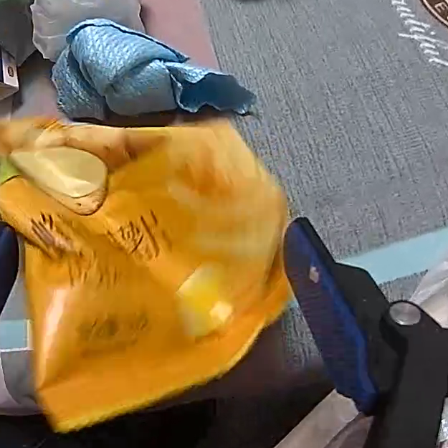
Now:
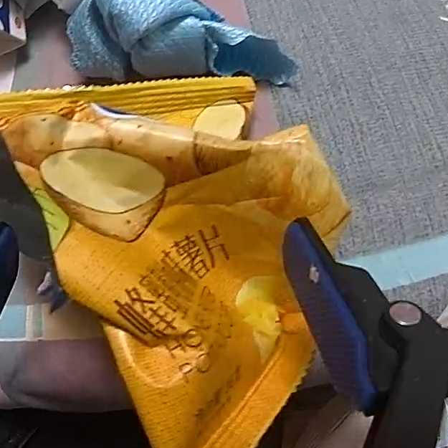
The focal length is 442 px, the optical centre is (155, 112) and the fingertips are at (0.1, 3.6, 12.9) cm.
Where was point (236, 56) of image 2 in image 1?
[199, 92]
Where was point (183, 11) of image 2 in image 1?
[147, 56]
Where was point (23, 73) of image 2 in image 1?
[18, 116]
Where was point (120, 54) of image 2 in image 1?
[97, 97]
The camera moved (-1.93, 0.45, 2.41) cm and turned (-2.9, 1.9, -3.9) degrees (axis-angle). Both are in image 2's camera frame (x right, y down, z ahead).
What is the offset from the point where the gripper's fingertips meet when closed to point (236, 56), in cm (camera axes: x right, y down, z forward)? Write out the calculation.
In image 1: (199, 92)
Lens distortion: small
With the camera's turn undone = (199, 92) rotated by (2.9, -1.9, 3.9) degrees = (186, 72)
Shift in x = 186 - 236 = -50 px
Pixels from centre = 186 - 155 = 31 px
Depth = (focal length · move right - pixels from centre · move ahead) / shift = (442 · (-1.93) - 31 · 2.41) / (-50) = (-853.06 - 74.71) / (-50) = -927.77 / (-50) = 18.6 cm
Right of the camera = (x - centre x) · depth / focal length = (236 - 155) · 18.6 / 442 = 3.4 cm
Down from the camera = (y - centre y) · depth / focal length = (56 - 112) · 18.6 / 442 = -2.4 cm
From the fingertips = (right, down, depth) - fingertips = (3.4, -2.4, 18.6) - (0.1, 3.6, 12.9) = (3.3, -6.0, 5.7) cm
Between the fingers? no
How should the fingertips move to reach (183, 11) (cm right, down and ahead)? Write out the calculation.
In image 1: (147, 56)
Lens distortion: small
With the camera's turn undone = (147, 56) rotated by (2.9, -1.9, 3.9) degrees = (137, 32)
Shift in x = 137 - 183 = -46 px
Pixels from centre = 137 - 155 = -18 px
Depth = (focal length · move right - pixels from centre · move ahead) / shift = (442 · (-1.93) - (-18) · 2.41) / (-46) = (-853.06 - (-43.38)) / (-46) = -809.68 / (-46) = 17.6 cm
Right of the camera = (x - centre x) · depth / focal length = (183 - 155) · 17.6 / 442 = 1.1 cm
Down from the camera = (y - centre y) · depth / focal length = (11 - 112) · 17.6 / 442 = -4.0 cm
From the fingertips = (right, down, depth) - fingertips = (1.1, -4.0, 17.6) - (0.1, 3.6, 12.9) = (1.0, -7.6, 4.7) cm
Between the fingers? no
